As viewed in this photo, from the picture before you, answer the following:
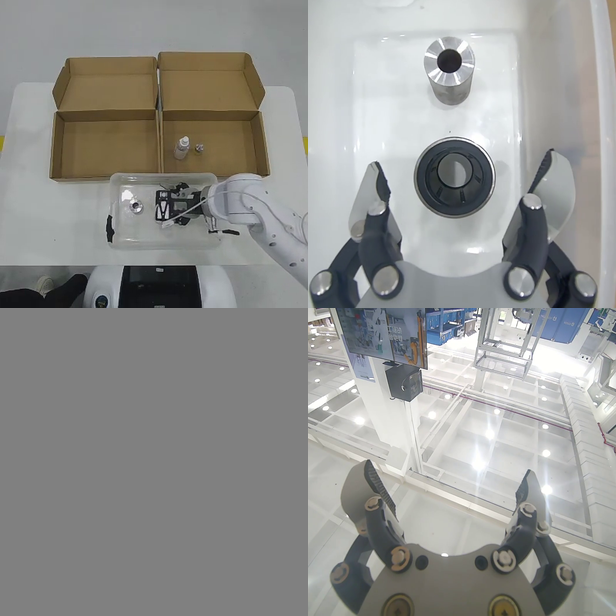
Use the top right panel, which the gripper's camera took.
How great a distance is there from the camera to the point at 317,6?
134mm

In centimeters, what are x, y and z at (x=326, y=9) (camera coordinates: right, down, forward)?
(-11.4, -12.1, 14.2)

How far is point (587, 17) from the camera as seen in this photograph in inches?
3.64

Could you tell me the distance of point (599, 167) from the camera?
88 millimetres

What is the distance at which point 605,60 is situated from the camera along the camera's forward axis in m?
0.087

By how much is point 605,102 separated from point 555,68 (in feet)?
0.175

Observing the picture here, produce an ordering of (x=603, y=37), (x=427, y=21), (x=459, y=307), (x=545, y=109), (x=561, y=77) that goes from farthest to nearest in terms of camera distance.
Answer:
(x=427, y=21), (x=545, y=109), (x=561, y=77), (x=603, y=37), (x=459, y=307)

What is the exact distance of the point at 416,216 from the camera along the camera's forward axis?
0.181 meters

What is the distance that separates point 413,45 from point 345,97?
8.8cm

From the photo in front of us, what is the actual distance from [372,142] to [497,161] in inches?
5.03

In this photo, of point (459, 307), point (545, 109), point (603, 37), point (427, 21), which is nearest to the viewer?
point (459, 307)

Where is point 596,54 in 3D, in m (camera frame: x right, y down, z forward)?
(0.069, -0.051, 0.089)

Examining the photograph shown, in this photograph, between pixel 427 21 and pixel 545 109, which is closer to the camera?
pixel 545 109

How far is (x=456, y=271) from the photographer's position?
7.12 inches

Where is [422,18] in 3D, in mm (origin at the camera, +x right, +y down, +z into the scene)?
(-37, -126, 164)

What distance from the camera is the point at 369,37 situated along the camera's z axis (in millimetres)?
181

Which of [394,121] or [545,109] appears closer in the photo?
[545,109]

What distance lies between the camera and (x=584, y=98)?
0.098 metres

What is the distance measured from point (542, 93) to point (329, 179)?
0.715 feet

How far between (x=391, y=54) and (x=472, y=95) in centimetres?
9.3

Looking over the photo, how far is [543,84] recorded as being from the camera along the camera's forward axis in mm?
146

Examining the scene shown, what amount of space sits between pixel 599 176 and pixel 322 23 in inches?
9.42
